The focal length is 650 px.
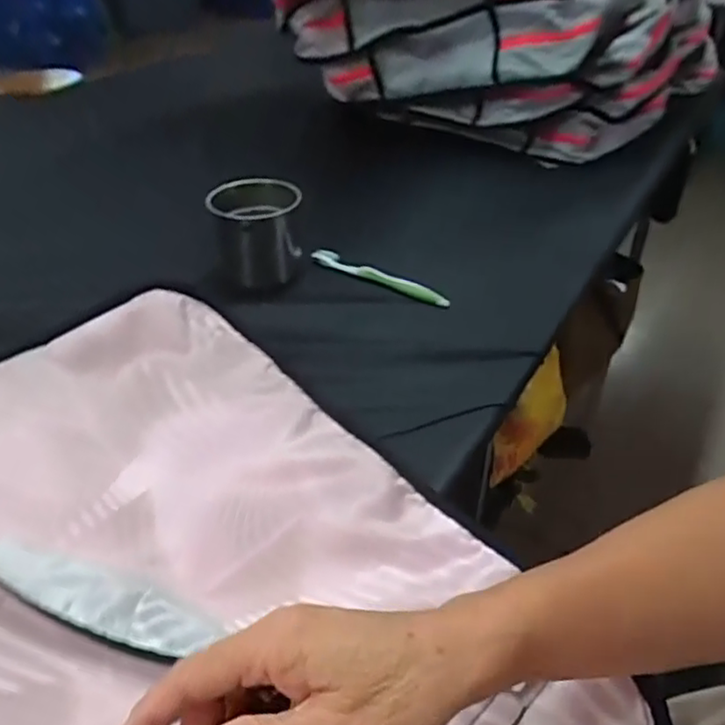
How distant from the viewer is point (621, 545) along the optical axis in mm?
333

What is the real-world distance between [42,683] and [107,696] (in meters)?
0.036

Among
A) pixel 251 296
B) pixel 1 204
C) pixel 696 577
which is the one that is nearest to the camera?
pixel 696 577

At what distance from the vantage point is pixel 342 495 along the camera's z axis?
45.3 centimetres

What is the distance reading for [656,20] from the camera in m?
1.099

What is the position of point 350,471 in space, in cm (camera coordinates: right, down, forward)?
(-0.9, 7.9, 46.8)

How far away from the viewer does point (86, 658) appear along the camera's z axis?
355mm

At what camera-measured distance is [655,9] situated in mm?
1146

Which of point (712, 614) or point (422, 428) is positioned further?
point (422, 428)

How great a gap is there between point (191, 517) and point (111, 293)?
43.0 centimetres

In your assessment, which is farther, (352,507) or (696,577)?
(352,507)

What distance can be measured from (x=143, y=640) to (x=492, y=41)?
105.0cm

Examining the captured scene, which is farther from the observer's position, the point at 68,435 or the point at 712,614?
the point at 68,435

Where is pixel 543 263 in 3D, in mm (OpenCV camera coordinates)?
(337, -184, 1209)

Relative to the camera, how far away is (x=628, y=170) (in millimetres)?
1125

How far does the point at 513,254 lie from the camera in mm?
1163

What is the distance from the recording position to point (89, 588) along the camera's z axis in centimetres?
38.6

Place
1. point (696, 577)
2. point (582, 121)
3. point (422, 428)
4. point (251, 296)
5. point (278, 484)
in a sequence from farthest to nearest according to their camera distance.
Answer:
point (582, 121) → point (251, 296) → point (422, 428) → point (278, 484) → point (696, 577)

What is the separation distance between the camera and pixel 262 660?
259 millimetres

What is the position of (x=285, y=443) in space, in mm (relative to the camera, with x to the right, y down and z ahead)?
(-57, 60, 483)

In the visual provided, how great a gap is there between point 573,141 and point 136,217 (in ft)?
2.446

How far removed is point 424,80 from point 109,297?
2.239 feet

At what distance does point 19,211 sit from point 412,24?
0.743 m
